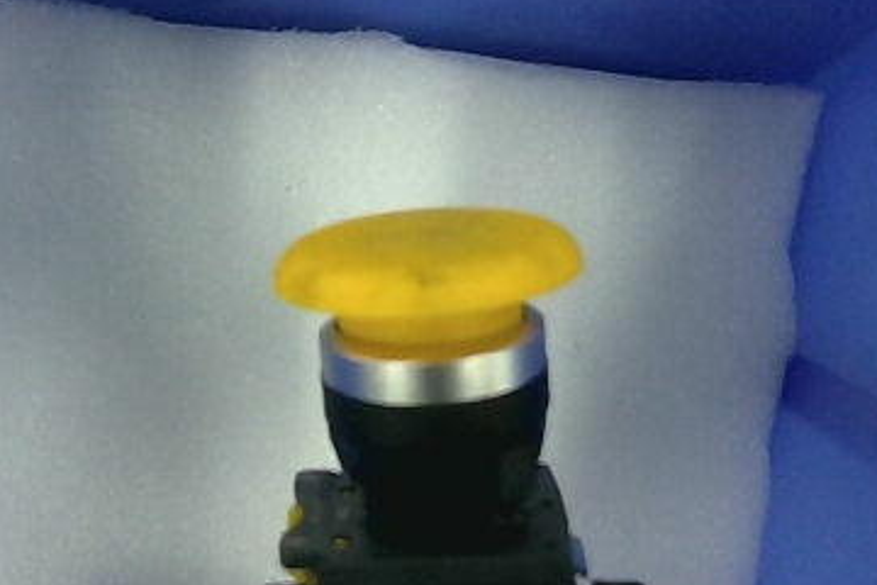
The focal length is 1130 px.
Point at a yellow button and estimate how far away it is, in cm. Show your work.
Position in the image: (420, 283)
Edge pixels: (276, 282), (566, 282)
Span in the image = 566 - 276 = 290 px
Actual span: about 3.9 cm
Depth = focal length * actual span / span in the image = 1130 * 3.9 / 290 = 15.2 cm
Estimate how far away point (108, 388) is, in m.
0.221
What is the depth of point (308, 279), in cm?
14.9
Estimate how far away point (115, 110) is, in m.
0.214
